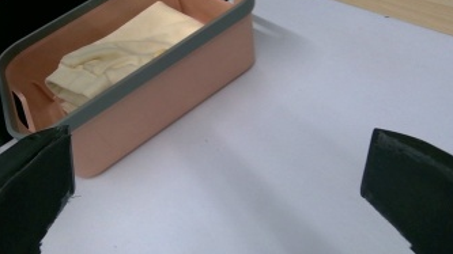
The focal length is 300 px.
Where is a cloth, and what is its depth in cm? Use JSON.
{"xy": [120, 52], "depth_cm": 33.5}
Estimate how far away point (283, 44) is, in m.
0.357
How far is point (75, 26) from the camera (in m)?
0.386
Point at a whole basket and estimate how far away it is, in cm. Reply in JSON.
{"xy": [172, 82], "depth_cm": 28.4}
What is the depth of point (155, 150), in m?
0.310
